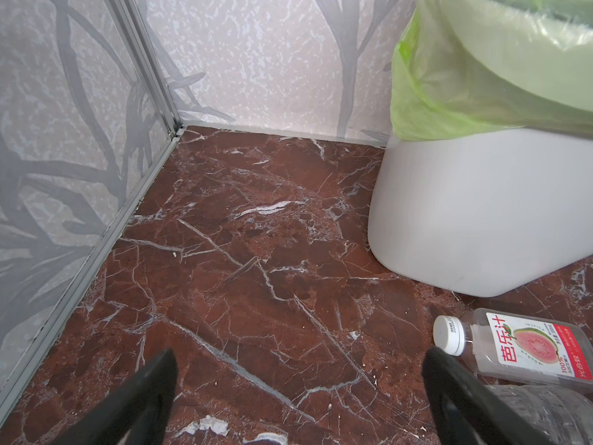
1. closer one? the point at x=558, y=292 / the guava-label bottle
Of the point at x=558, y=292 and the guava-label bottle, the shallower in depth is the guava-label bottle.
